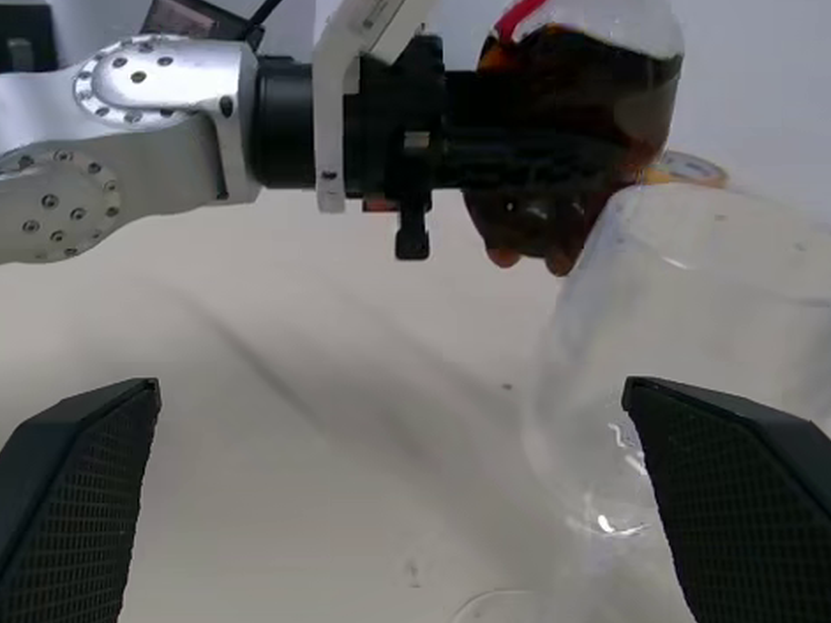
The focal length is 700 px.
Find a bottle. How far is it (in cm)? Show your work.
Position in the image: (595, 41)
Edge pixels: (506, 77), (672, 101)
Apparent size = √((672 - 506)² + (101 - 77)²) = 168 px
Real size ≈ 5.4 cm
Distance from the camera = focal length · real size / apparent size = 700 · 5.4 / 168 = 22.5 cm
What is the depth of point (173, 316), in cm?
40.7
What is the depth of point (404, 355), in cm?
39.7
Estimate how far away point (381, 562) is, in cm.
27.9
